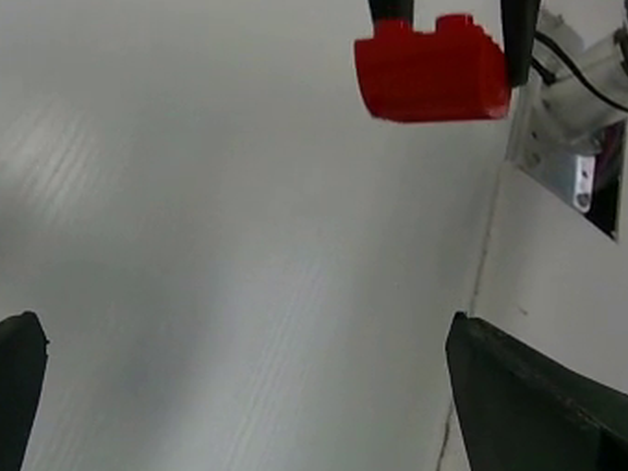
- What forward distance along the approach axis separates the fingertips from the red lego at (431, 71)? No need to be exact.
- It's 6cm.
- The red lego at (431, 71), left of the hand or right of it?
- Going by the photo, right.
